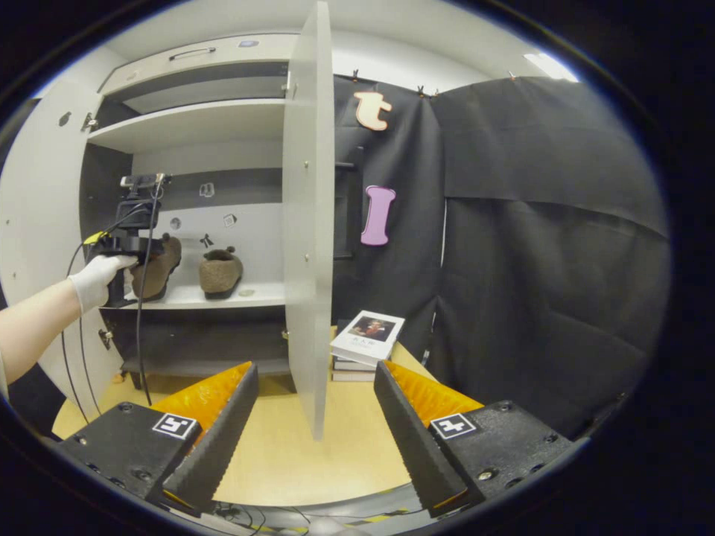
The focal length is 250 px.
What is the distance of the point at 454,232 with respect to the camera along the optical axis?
107.9 cm

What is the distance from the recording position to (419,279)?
46.19 inches

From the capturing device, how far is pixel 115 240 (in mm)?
225

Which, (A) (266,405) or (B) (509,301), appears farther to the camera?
(B) (509,301)

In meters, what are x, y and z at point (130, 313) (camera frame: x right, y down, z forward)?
(-0.626, 0.147, 0.421)

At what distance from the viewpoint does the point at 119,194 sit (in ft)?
1.19

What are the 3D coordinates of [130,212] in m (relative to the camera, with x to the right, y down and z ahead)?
(-0.363, -0.111, 0.242)

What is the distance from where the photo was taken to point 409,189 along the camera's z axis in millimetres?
1043

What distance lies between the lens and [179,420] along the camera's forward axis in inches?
2.02

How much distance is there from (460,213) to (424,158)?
13.48 inches

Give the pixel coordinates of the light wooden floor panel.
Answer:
[297, 455]

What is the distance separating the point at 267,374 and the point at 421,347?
106.3 cm

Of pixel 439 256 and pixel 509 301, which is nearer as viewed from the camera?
pixel 509 301

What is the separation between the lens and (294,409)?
0.48 m

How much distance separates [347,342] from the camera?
2.229 feet

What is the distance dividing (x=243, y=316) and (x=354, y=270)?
540 mm

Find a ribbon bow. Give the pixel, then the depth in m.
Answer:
(207,241), 0.603 m

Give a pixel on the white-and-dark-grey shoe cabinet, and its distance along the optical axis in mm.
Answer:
(194, 127), 363 mm

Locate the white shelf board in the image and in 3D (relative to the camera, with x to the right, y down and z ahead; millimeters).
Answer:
(265, 297), at (-187, 69, 454)

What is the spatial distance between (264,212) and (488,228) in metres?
0.88

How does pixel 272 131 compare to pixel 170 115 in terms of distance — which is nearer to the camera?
pixel 170 115
